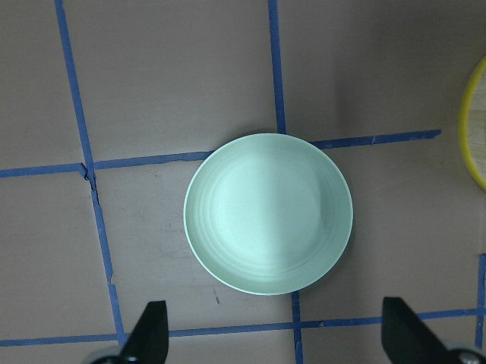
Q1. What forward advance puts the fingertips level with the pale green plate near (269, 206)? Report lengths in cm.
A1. 27.9 cm.

